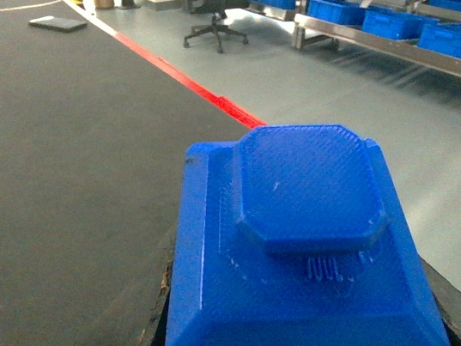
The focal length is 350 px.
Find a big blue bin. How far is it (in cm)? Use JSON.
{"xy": [295, 255], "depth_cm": 6.2}
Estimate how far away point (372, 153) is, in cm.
7.5
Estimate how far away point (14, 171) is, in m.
0.484
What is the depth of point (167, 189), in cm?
46.7
